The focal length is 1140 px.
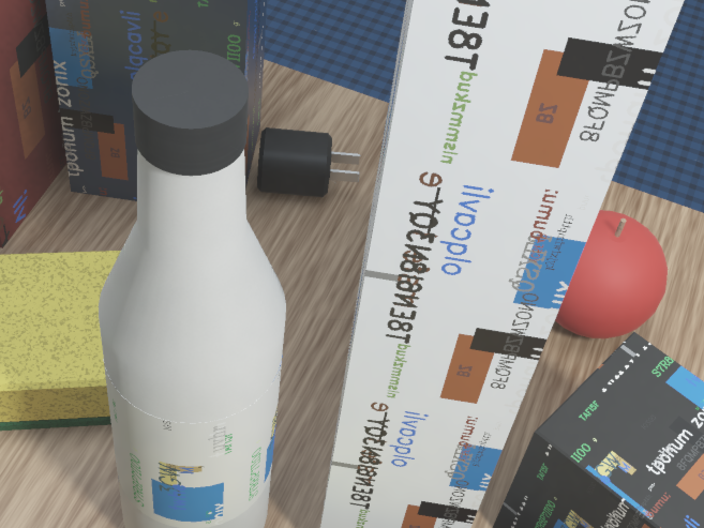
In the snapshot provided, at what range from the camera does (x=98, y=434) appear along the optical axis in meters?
0.488

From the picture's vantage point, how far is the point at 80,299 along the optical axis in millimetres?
491

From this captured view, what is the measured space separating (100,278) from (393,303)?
0.680 ft

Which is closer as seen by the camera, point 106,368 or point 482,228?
point 482,228

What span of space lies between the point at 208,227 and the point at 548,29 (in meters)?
0.112

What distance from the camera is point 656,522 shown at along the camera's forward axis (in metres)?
0.399

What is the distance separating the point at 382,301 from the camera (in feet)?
1.090

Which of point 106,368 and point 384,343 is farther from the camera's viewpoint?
point 106,368

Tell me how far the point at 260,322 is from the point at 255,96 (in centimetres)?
23.9

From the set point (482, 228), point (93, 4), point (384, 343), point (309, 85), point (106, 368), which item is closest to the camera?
point (482, 228)

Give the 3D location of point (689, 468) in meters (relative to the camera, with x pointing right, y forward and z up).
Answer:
(0.123, 0.414, -0.074)

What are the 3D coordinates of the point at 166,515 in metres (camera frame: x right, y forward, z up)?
(-0.068, 0.416, -0.093)

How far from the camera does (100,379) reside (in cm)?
46.6

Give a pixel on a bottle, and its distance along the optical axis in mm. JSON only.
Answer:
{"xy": [192, 326], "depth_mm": 336}

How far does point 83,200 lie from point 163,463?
22.2 centimetres

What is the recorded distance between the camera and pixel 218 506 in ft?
1.352

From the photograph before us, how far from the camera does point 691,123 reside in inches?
67.47

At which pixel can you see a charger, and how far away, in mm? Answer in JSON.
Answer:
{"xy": [300, 163], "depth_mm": 567}

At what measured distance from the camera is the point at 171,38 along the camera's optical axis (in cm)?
49.1
